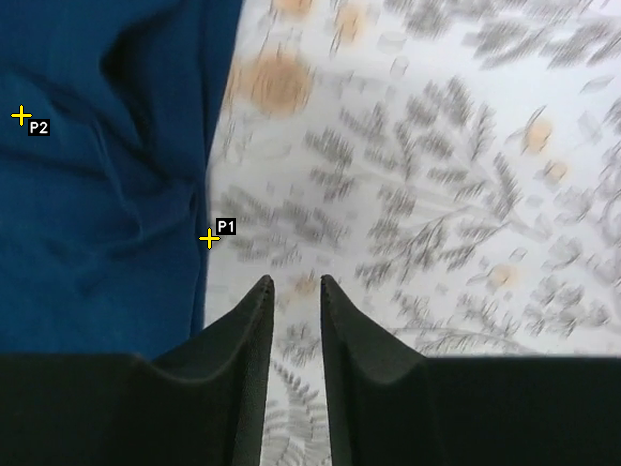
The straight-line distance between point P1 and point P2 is 4.0 in.
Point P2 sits 7.4 in from the camera.
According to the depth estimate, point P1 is 8.6 in from the camera.
